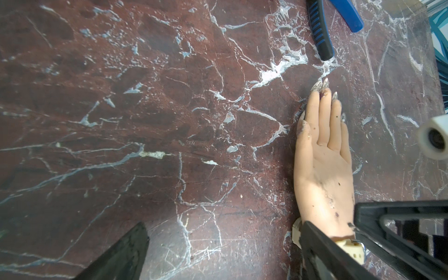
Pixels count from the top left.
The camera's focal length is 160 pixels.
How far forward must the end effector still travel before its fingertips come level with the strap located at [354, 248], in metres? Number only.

0.029

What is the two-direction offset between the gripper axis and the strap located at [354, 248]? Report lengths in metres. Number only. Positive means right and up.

0.128, -0.070

